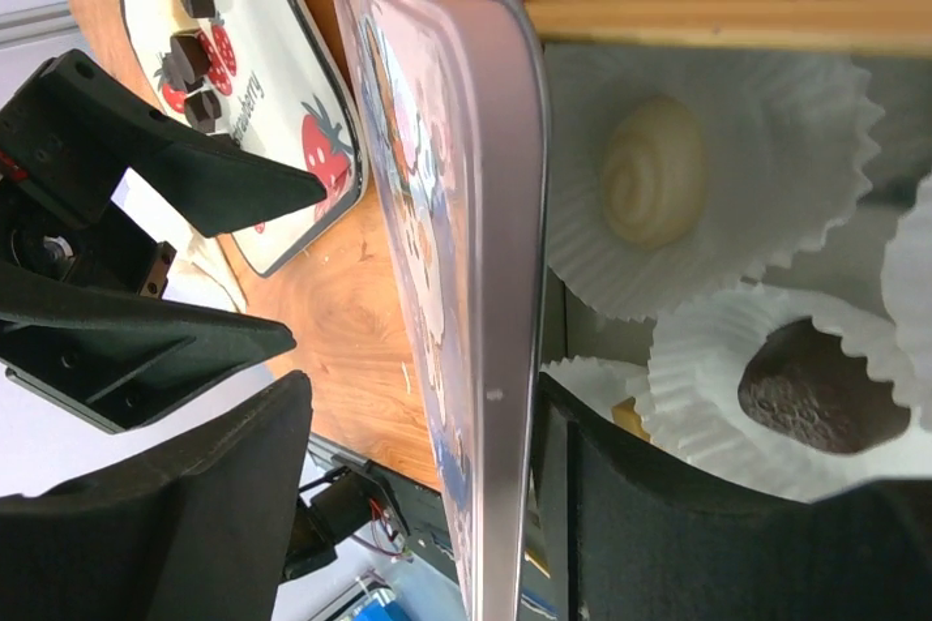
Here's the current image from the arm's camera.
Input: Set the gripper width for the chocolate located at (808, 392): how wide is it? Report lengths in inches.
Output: Maybe 0.9 inches.
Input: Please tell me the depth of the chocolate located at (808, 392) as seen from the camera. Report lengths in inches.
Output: Depth: 4.9 inches.
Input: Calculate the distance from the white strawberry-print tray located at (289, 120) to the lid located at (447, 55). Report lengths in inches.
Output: Just about 11.3 inches.
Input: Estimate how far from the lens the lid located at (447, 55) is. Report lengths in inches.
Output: About 3.1 inches from the camera.
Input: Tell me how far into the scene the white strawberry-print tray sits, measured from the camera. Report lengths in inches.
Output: The camera is 13.4 inches from the white strawberry-print tray.
